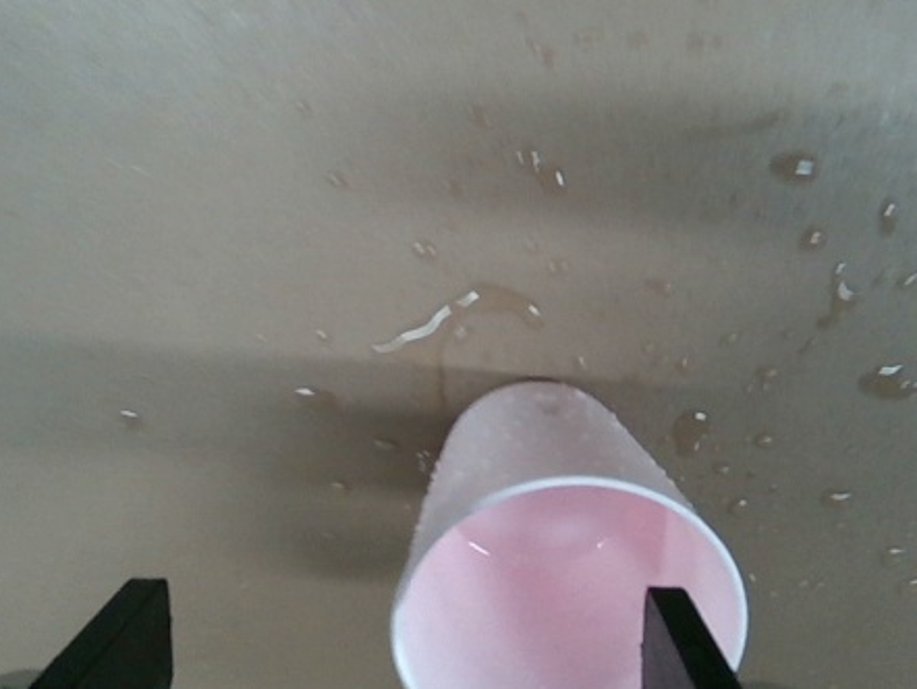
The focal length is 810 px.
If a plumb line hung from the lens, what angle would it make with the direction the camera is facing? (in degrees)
19
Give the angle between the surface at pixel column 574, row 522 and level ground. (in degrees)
18
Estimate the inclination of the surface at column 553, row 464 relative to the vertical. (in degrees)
8
